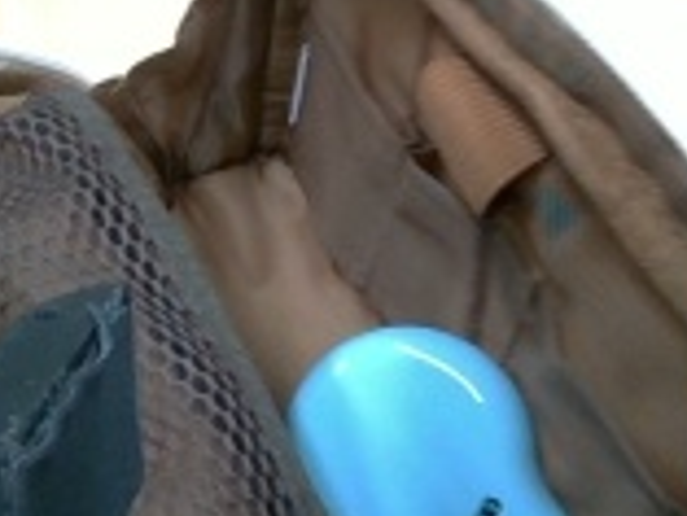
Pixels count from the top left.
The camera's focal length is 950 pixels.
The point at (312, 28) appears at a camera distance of 0.209 m.
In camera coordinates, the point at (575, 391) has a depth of 0.170 m.
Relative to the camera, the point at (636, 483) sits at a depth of 0.164 m.
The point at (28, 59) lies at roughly 0.204 m from the camera.
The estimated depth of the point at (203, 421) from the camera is 0.155 m.
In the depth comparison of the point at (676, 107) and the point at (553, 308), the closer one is the point at (553, 308).
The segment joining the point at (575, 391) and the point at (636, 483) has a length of 0.019 m.
